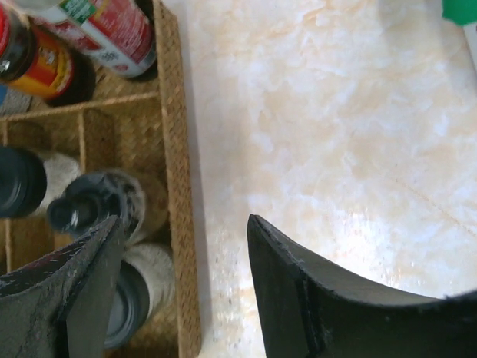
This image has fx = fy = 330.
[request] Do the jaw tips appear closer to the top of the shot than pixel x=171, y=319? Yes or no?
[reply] Yes
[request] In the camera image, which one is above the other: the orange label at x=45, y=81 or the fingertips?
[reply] The orange label at x=45, y=81
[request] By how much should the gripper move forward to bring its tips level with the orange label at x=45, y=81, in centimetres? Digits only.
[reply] 18.2
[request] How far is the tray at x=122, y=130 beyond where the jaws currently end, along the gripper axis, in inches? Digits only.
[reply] 7.4
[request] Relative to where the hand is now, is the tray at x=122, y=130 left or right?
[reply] left
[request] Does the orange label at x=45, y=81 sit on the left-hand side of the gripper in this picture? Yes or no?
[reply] Yes
